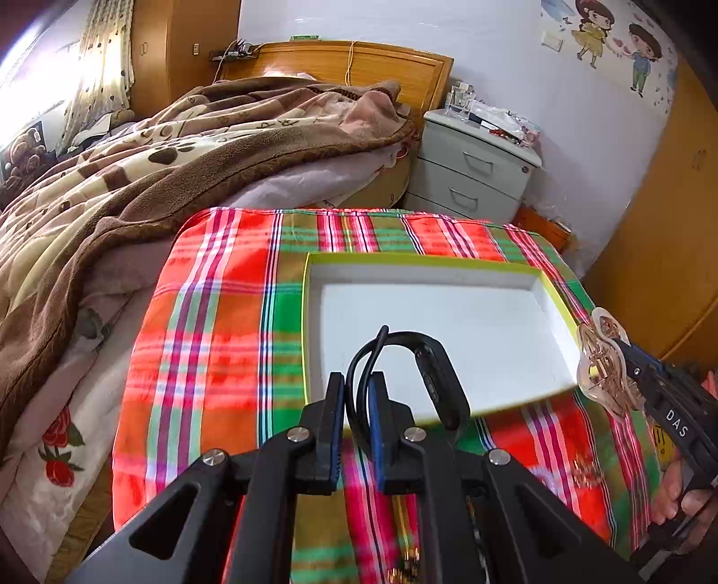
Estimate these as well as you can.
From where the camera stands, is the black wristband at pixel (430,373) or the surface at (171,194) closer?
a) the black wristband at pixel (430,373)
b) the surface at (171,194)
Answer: a)
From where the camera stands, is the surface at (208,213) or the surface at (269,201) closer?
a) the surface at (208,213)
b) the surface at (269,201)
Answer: a)
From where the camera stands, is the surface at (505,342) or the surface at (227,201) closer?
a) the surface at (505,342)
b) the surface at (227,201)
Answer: a)
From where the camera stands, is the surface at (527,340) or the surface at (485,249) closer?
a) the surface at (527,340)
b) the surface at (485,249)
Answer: a)
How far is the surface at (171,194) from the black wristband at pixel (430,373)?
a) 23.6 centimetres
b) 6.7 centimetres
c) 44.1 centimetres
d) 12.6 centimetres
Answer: c)
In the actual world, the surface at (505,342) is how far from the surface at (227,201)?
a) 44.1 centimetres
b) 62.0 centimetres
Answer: a)
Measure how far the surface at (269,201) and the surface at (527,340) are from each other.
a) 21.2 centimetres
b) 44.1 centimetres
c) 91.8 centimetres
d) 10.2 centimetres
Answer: b)
